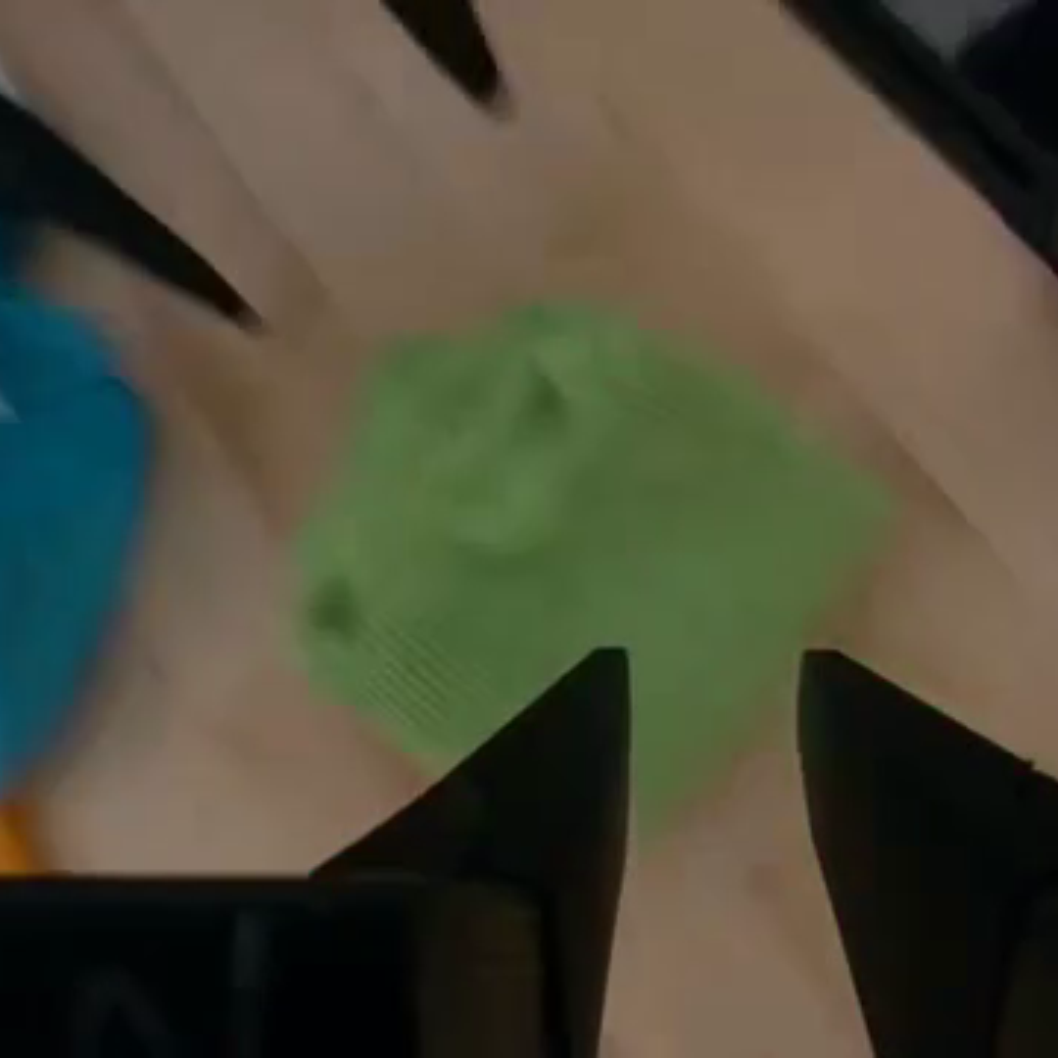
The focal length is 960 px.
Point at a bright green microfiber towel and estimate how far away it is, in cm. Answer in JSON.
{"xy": [583, 501], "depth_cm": 24.0}
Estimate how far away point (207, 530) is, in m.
0.26
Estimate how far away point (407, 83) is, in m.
0.27
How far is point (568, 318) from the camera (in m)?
0.25
